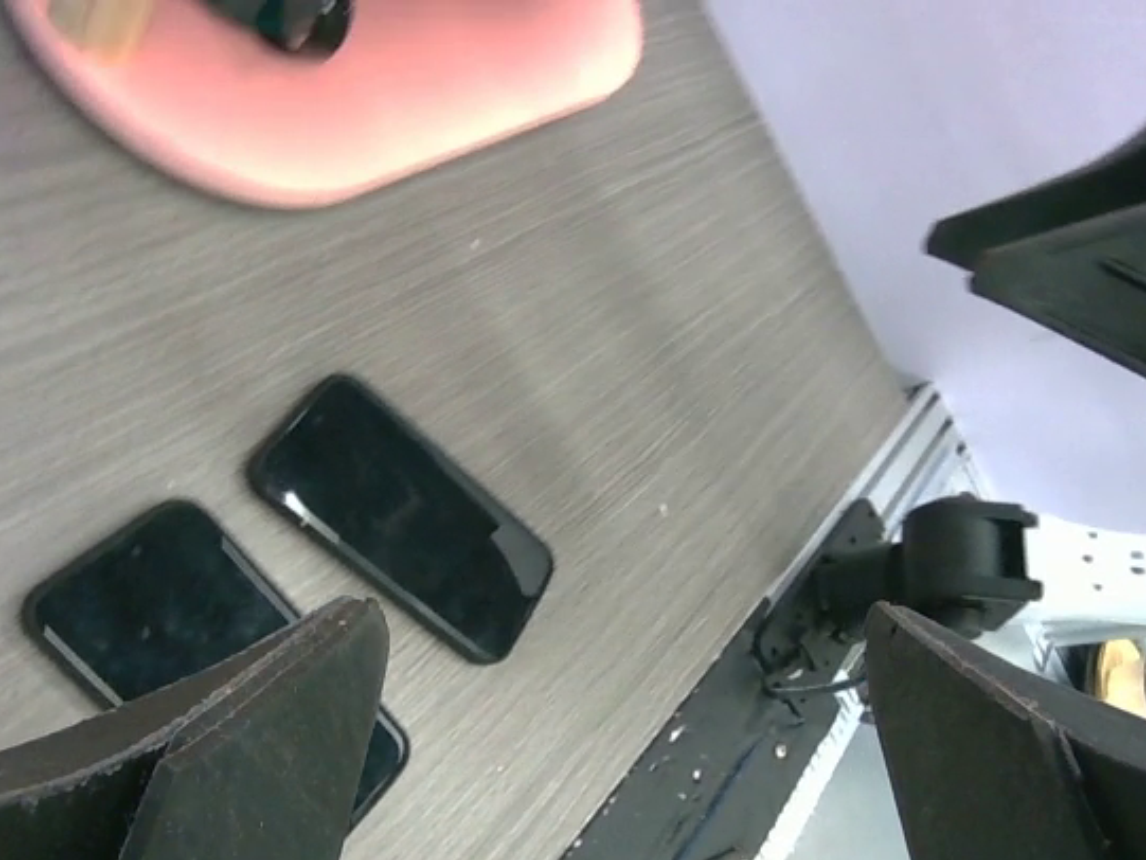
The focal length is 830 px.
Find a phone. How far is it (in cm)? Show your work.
Location: (346, 467)
Endpoints: (287, 418), (525, 622)
Span in the image = sqrt((525 - 287)^2 + (622 - 418)^2) = 313 px
Actual span ≈ 14.9 cm
Depth = focal length * actual span / span in the image = 830 * 14.9 / 313 = 39.5 cm
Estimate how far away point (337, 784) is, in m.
0.124
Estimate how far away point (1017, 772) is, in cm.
9.1
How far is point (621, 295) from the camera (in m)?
0.547
